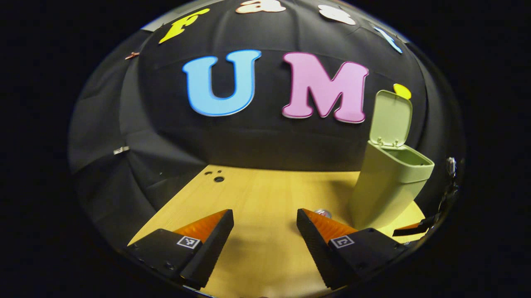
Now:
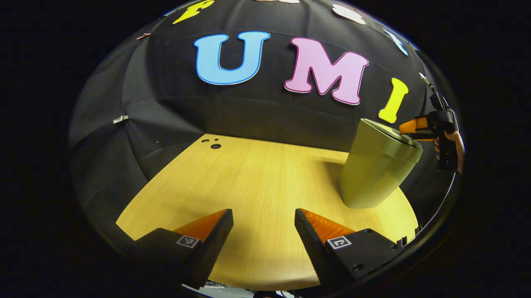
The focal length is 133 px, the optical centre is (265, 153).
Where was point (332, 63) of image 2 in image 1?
[331, 78]
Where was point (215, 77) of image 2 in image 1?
[209, 107]
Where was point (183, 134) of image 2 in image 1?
[186, 165]
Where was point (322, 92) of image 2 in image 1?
[323, 114]
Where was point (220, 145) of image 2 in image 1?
[223, 178]
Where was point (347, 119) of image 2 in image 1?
[353, 139]
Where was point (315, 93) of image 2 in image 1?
[316, 116]
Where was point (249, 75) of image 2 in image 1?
[244, 103]
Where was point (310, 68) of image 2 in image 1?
[308, 87]
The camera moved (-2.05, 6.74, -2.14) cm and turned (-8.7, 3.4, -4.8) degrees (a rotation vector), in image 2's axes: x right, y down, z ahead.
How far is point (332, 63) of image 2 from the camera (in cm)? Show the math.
In image 1: (331, 78)
Lens distortion: too large to triangulate
Depth ≈ 36.9 cm
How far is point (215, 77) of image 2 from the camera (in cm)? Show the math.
In image 1: (209, 107)
Lens distortion: too large to triangulate
Depth ≈ 45.8 cm
